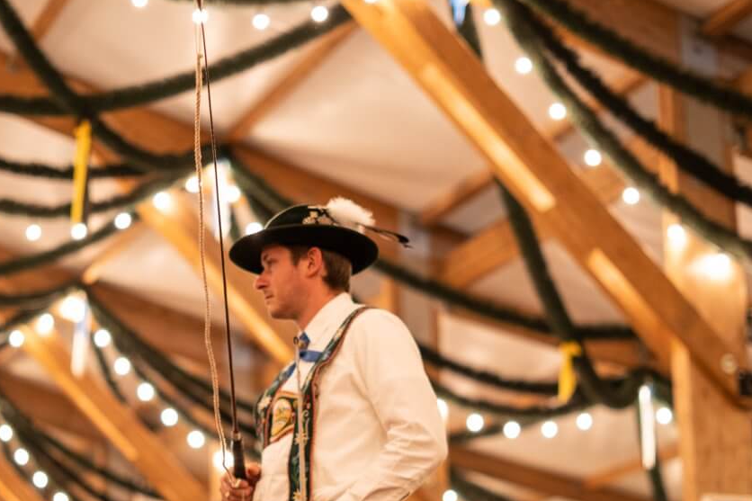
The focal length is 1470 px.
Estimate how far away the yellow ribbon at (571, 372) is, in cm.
798.4
